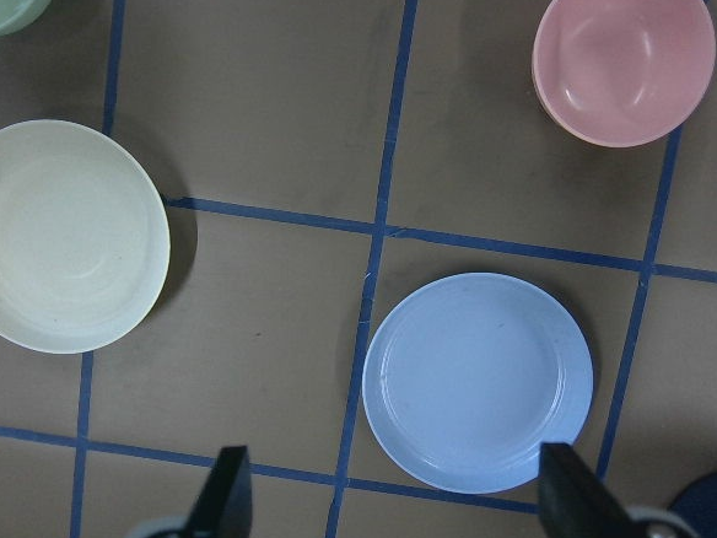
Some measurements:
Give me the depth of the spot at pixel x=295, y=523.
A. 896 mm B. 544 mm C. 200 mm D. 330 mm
B
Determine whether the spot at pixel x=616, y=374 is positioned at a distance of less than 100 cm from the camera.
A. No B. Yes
B
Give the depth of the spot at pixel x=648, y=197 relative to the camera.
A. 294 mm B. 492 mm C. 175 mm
B
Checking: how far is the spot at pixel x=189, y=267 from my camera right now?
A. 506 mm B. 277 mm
A
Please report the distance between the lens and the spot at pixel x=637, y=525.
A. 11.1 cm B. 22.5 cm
A
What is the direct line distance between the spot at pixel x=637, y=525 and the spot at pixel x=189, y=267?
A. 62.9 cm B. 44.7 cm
B
